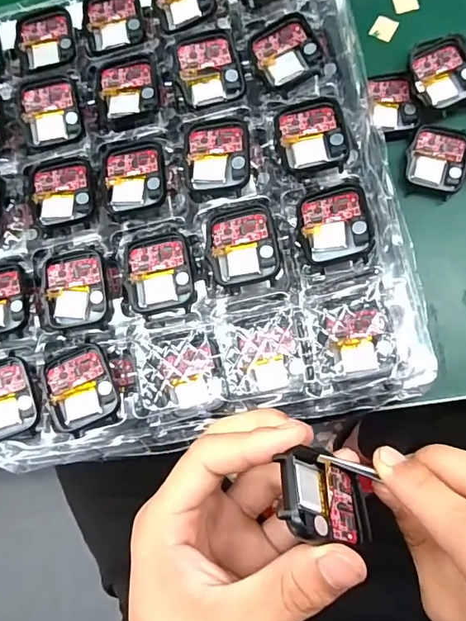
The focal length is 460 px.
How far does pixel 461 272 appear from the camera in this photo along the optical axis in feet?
0.986

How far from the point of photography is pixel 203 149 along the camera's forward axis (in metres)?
0.265

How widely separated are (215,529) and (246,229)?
154mm

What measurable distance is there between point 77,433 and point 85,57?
0.232 metres

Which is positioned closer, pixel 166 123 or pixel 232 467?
pixel 232 467

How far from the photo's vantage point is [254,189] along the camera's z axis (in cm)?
27.3

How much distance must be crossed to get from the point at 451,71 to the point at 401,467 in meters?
0.253

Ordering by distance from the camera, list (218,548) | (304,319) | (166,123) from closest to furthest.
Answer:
1. (218,548)
2. (304,319)
3. (166,123)

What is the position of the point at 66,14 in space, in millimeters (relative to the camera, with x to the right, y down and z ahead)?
(-109, -195, 304)

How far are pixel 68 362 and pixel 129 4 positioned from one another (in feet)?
0.757

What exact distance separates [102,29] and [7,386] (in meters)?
0.231

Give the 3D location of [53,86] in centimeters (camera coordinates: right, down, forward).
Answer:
(-11.2, -14.0, 28.8)

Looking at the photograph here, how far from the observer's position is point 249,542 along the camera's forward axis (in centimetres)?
22.6

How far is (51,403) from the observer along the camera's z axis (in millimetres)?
255

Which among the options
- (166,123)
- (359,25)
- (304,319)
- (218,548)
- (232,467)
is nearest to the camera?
(232,467)

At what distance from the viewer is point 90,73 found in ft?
0.953

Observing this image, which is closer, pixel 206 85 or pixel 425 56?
pixel 206 85

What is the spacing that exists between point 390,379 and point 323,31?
204 millimetres

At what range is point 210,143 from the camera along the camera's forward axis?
0.264 m

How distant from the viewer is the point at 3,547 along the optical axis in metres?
1.050

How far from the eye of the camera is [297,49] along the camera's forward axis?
267mm

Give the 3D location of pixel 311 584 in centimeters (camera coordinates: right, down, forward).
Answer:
(2.9, 10.1, 17.2)

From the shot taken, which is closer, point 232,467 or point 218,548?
point 232,467
